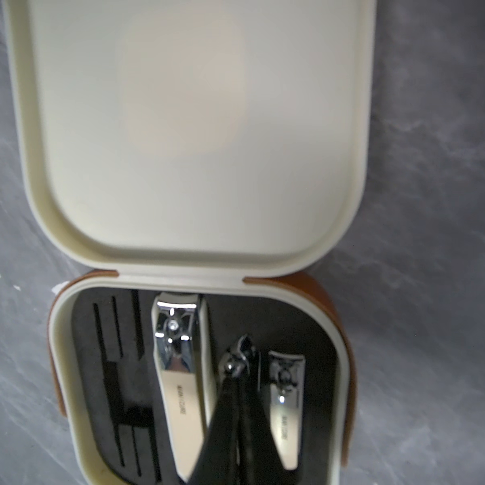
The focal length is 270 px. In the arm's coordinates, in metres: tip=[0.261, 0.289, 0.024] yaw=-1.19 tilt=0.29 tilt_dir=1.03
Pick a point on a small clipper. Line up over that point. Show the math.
Small clipper: at (283, 403)
Where the gripper would land: (233, 363)
Offset right in the picture ≈ 0.019 m
Offset up in the picture ≈ 0.003 m
Picture right, in the arm's axes = (cos(yaw), sin(yaw)) = (cos(-1.19), sin(-1.19)) = (0.372, -0.928)
Picture up, in the arm's axes = (-sin(yaw), cos(yaw)) = (0.928, 0.372)
Move = offset right · picture right + offset up · picture up = 0.019 · (0.372, -0.928) + 0.003 · (0.928, 0.372) = (0.010, -0.017) m
Target = tip + move = (0.261, 0.289) + (0.010, -0.017) = (0.271, 0.272) m
Length of the move = √(0.010² + (-0.017)²) = 0.01972 m
Lined up before moving (within 0.02 m)? 0.01972 < 0.02, so yes
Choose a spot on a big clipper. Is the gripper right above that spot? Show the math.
Big clipper: at (176, 378)
Where the gripper would land: (233, 363)
Offset right in the picture ≈ -0.015 m
Offset up in the picture ≈ 0.010 m (measured parallel to the ground, though from here the point appears below the landing spot)
Picture right, in the arm's axes = (cos(yaw), sin(yaw)) = (cos(-1.19), sin(-1.19)) = (0.372, -0.928)
Picture up, in the arm's axes = (-sin(yaw), cos(yaw)) = (0.928, 0.372)
Move = offset right · picture right + offset up · picture up = -0.015 · (0.372, -0.928) + 0.010 · (0.928, 0.372) = (0.004, 0.018) m
Target = tip + move = (0.261, 0.289) + (0.004, 0.018) = (0.265, 0.307) m
Length of the move = √(0.004² + 0.018²) = 0.018 m
Lined up (within 0.02 m)? 0.018 < 0.02, so yes
